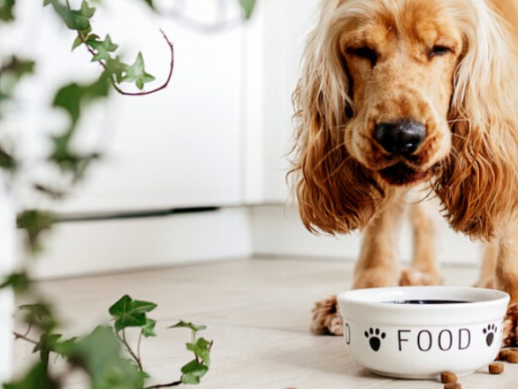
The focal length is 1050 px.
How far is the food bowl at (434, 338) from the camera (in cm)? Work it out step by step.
Endpoints: (341, 329), (503, 329)
True size ≈ 20.9 cm
Size in the image = 503 - 341 = 162 px
Depth = focal length × true size / size in the image = 1050 × 20.9 / 162 = 135.5 cm
